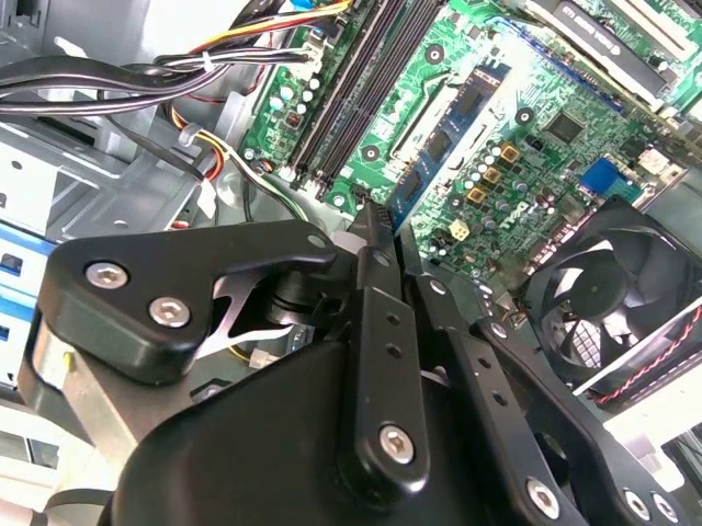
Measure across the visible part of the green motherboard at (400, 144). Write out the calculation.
Physical span ≈ 27.0 cm
Edge pixels: (242, 144), (692, 144)
Span in pixels = 692 - 242 = 450 px
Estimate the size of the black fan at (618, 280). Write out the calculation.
Physical span ≈ 9.3 cm
Edge pixels: (547, 352), (666, 233)
Span in pixels = √((666 - 547)² + (352 - 233)²) = 168 px
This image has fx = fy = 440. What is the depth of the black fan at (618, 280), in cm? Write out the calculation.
Distance from the camera = focal length · physical span / span in pixels = 440 · 9.3 / 168 = 24.4 cm
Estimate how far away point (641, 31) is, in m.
0.254
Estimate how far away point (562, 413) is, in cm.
10.2
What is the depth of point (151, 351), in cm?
6.8
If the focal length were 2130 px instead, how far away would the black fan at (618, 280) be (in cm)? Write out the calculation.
Distance from the camera = focal length · physical span / span in pixels = 2130 · 9.3 / 168 = 117.9 cm
